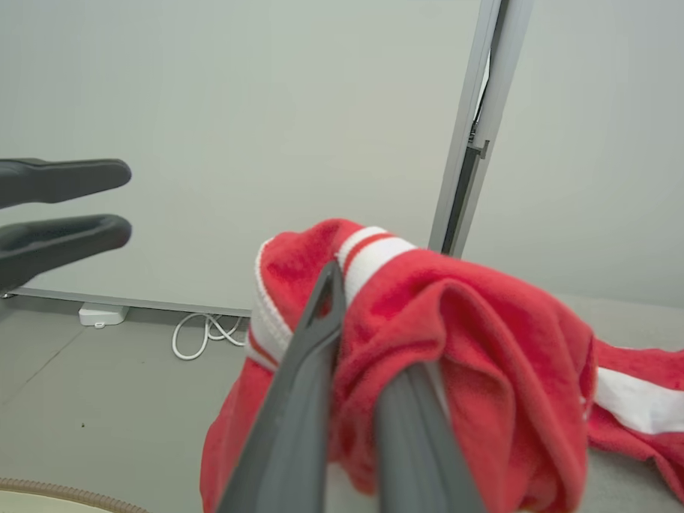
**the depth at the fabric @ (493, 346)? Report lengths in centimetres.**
The fabric @ (493, 346) sits about 7.7 cm away.

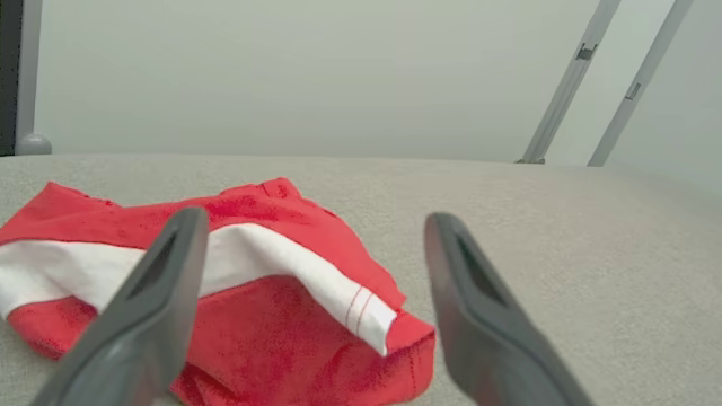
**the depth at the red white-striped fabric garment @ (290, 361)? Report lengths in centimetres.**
The red white-striped fabric garment @ (290, 361) sits about 22.7 cm away.

